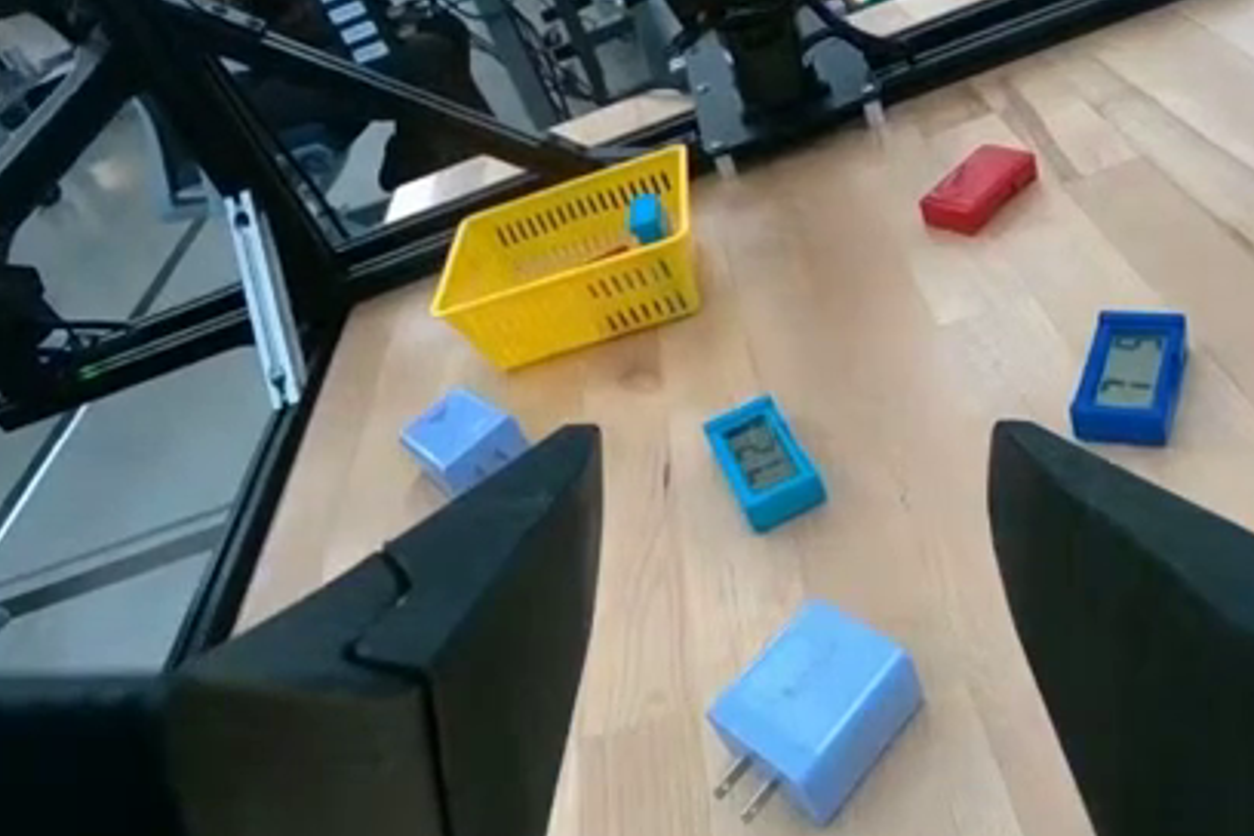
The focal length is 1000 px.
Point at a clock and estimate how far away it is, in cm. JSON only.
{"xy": [1135, 364], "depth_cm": 40.3}
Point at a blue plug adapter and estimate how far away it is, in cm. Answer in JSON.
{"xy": [822, 702], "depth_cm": 31.5}
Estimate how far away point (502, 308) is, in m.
0.552
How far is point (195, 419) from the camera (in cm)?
246.0
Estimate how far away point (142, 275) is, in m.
3.204
